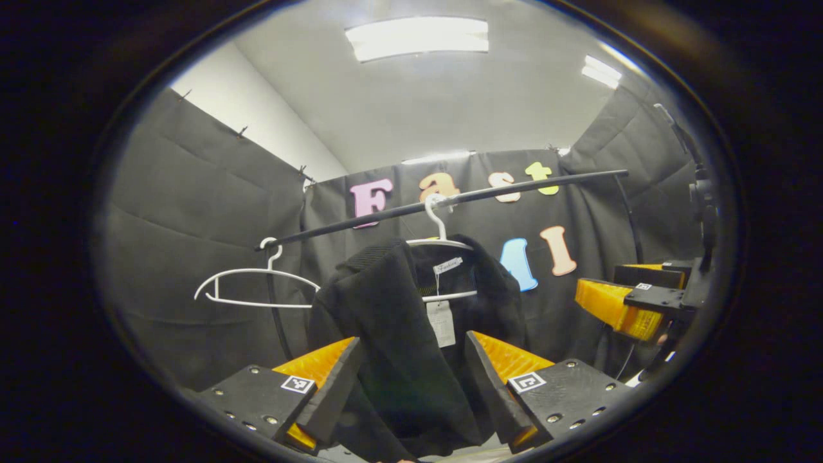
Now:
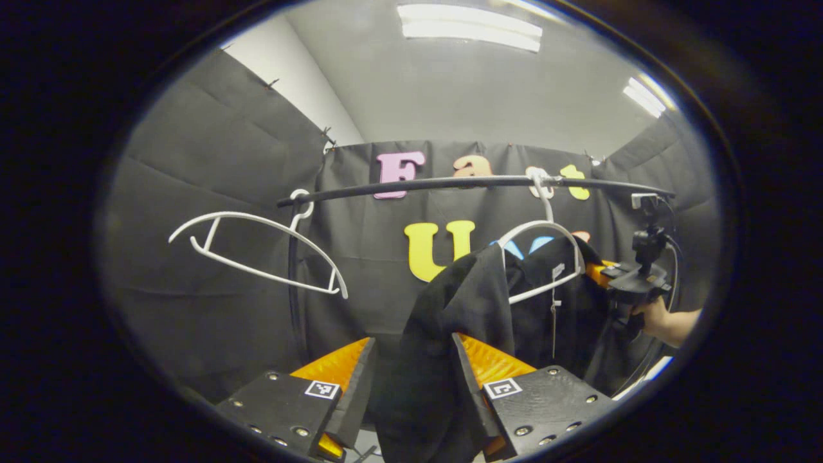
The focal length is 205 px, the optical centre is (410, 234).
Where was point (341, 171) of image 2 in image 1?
[320, 207]
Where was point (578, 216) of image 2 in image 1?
[549, 212]
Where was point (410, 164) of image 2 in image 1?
[380, 192]
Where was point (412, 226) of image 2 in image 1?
hidden
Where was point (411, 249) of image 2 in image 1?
hidden
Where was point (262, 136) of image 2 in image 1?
[245, 184]
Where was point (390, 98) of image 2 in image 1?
[360, 128]
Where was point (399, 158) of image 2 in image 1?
[369, 188]
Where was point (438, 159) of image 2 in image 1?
[405, 182]
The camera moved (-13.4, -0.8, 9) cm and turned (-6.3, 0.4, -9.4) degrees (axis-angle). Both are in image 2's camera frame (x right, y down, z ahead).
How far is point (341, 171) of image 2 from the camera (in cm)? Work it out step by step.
In image 1: (320, 207)
Lens distortion: too large to triangulate
Depth ≈ 115.4 cm
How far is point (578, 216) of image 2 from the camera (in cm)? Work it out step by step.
In image 1: (549, 212)
Lens distortion: too large to triangulate
Depth ≈ 75.5 cm
